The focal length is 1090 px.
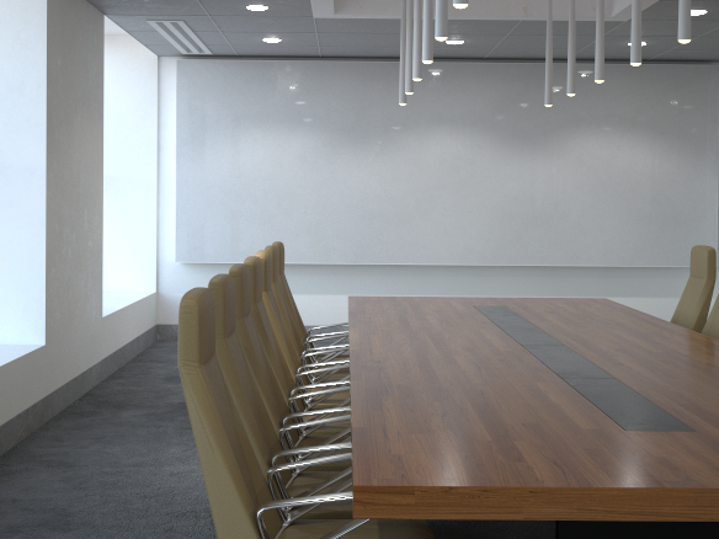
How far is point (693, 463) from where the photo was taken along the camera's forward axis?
3.60 meters

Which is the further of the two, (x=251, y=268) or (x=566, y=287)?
(x=566, y=287)

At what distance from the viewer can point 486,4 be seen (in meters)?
10.2

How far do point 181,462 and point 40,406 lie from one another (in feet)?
5.42

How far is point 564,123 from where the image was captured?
43.3 ft

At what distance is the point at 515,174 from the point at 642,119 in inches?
66.0

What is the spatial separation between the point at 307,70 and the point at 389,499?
10.4 metres

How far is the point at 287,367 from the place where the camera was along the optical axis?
6.73m

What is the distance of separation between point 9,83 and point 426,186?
19.8ft

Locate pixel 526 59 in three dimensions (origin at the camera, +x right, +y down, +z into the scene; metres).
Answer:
(2.05, -2.58, 13.33)

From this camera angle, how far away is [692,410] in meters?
4.51

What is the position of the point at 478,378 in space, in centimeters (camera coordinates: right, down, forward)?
(57, 52, 527)

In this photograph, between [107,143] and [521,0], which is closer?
[521,0]

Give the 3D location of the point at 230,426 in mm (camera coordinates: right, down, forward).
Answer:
(-485, 590, 4141)

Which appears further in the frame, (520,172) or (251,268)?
(520,172)

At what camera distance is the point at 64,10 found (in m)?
8.85

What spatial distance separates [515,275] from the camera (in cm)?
1353

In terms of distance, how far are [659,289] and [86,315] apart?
23.6 feet

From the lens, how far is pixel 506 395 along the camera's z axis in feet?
15.8

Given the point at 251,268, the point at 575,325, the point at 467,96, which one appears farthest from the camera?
the point at 467,96

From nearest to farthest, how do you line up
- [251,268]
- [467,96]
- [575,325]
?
[251,268], [575,325], [467,96]

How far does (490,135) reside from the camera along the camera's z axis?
13.2 metres

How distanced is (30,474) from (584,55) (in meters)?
8.58
